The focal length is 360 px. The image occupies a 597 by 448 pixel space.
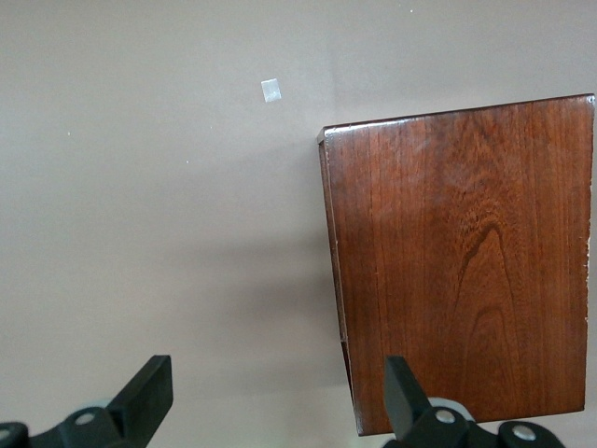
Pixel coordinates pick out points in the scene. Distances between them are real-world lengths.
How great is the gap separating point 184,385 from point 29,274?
1.029 feet

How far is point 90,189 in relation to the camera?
0.558 metres

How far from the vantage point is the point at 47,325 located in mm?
603

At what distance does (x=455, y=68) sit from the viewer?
524 millimetres

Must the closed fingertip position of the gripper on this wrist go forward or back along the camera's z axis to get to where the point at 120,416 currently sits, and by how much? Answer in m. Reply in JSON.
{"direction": "back", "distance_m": 0.051}

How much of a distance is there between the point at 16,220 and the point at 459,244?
2.116 ft

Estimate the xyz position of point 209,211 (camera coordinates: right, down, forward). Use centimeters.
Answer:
(-14.4, -2.6, 56.5)

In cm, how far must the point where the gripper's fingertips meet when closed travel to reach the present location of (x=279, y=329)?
45.4

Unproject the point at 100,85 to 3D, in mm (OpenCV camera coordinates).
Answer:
(-296, -210, 527)

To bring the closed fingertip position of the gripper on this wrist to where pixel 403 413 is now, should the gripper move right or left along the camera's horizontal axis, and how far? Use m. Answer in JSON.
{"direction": "right", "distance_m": 0.045}

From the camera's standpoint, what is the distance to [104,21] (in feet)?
1.674

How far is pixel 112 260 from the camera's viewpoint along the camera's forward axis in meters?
0.581

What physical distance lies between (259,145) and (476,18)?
1.177 ft

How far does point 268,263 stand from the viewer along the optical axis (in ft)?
1.908

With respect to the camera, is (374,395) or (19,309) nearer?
(374,395)

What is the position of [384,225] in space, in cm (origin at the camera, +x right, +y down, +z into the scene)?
(8.2, -0.3, 35.8)

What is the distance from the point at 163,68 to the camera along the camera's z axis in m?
0.523

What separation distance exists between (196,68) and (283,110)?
0.139m

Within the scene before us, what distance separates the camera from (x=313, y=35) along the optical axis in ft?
1.688

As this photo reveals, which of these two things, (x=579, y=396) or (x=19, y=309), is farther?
(x=19, y=309)

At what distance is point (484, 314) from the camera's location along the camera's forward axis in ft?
1.237

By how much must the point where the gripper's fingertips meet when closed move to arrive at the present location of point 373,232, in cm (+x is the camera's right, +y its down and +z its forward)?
(8.2, -5.8, 19.5)

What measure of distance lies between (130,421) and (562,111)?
1.350 ft

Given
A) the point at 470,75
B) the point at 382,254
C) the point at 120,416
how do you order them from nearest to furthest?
the point at 120,416, the point at 382,254, the point at 470,75

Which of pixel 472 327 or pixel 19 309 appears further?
pixel 19 309

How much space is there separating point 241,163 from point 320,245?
17.7 cm

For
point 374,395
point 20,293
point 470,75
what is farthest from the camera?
point 20,293
